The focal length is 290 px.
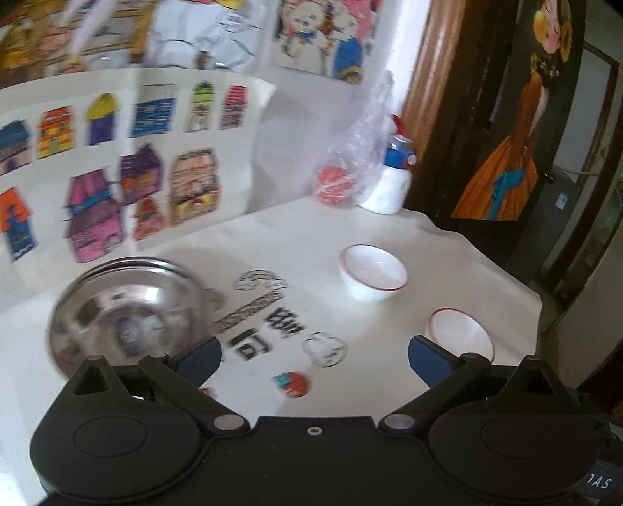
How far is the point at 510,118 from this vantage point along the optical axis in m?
0.731

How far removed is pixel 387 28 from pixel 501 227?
1050 millimetres

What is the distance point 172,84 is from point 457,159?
0.781 metres

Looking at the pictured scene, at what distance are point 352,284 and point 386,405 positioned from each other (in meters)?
0.147

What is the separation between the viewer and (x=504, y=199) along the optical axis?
1.010 meters

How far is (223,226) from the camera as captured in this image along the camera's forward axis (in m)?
0.430

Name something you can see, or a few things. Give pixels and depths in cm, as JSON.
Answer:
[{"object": "white-covered desk", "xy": [295, 241], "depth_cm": 43.9}, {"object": "steel bowl", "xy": [124, 311], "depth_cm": 25.0}]

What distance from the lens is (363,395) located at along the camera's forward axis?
25.5 cm

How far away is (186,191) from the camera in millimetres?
361

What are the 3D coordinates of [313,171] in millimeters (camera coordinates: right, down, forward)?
(-2, -193, 561)

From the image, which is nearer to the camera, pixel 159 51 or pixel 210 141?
pixel 159 51

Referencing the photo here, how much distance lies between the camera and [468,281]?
0.450m

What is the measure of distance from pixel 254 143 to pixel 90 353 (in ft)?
1.194

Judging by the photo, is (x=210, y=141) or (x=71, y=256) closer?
(x=71, y=256)

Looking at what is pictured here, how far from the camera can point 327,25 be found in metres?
0.359

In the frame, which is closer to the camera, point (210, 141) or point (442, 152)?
point (210, 141)

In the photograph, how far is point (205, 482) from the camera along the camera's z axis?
0.039 meters

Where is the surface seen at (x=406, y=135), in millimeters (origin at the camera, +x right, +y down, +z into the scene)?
(208, -300, 585)
